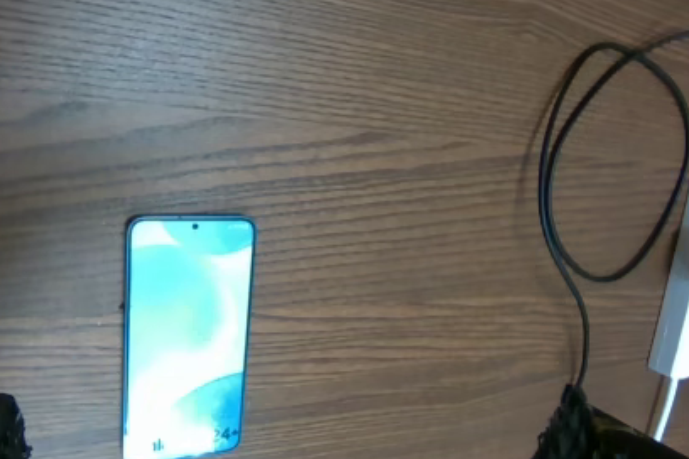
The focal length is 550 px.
Give me the fingertip distance to the phone at 188,257. Roughly is fine. Tell me briefly.

The Euclidean distance from the gripper fingertips to the phone at 188,257 is 23 centimeters.

